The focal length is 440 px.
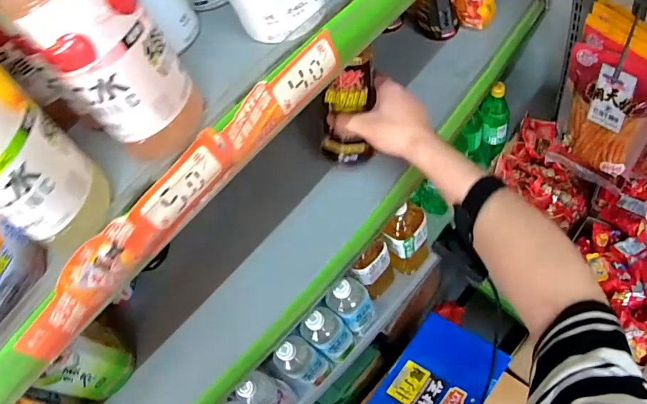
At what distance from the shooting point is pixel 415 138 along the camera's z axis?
0.444m

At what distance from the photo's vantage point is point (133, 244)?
0.875ft

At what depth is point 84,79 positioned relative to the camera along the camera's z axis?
0.675 ft

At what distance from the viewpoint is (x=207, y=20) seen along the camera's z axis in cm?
36.4

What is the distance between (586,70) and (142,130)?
626 millimetres

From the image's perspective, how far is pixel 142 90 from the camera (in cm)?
22.8

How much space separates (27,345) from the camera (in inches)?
9.24

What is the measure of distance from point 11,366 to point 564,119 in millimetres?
795

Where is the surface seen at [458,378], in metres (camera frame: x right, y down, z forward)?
(0.250, 0.315, 0.722)

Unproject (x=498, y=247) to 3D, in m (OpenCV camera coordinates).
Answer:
(0.156, 0.041, 0.366)

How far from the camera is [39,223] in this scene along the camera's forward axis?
0.218 metres

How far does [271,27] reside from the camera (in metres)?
0.293

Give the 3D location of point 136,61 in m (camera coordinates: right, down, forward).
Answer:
(-0.101, -0.077, 0.216)

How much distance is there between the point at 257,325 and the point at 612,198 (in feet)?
2.419

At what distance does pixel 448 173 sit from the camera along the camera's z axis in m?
0.420
